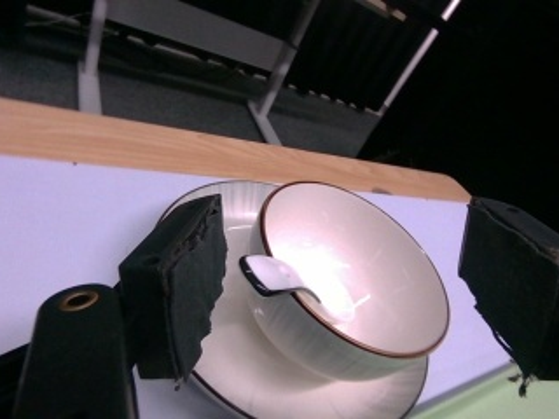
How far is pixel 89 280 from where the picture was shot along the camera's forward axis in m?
0.208

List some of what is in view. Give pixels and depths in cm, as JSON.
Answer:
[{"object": "spoon", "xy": [292, 281], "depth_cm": 14.8}, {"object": "saucer", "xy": [236, 370], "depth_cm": 19.0}, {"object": "bowl", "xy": [350, 280], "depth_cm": 24.3}]

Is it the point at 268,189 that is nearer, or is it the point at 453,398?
the point at 453,398

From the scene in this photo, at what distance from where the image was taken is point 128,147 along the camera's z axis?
1.116 feet

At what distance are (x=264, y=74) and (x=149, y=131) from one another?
6.548ft

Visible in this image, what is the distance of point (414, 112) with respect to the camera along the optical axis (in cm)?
144.2

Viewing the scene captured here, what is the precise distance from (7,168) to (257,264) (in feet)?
0.641

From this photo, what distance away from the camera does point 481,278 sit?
92 mm

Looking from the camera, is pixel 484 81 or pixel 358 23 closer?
pixel 484 81

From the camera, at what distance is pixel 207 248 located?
87 mm

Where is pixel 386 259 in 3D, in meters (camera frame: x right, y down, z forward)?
(0.069, 0.032, 0.238)

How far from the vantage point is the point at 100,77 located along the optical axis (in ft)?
5.142

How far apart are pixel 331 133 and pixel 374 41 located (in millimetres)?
661

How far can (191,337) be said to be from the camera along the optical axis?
0.079 m

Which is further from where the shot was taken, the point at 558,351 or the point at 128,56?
the point at 128,56

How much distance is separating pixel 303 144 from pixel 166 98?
65.0 cm

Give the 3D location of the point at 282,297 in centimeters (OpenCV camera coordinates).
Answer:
(0.1, 3.8, 16.3)

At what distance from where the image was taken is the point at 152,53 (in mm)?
1938
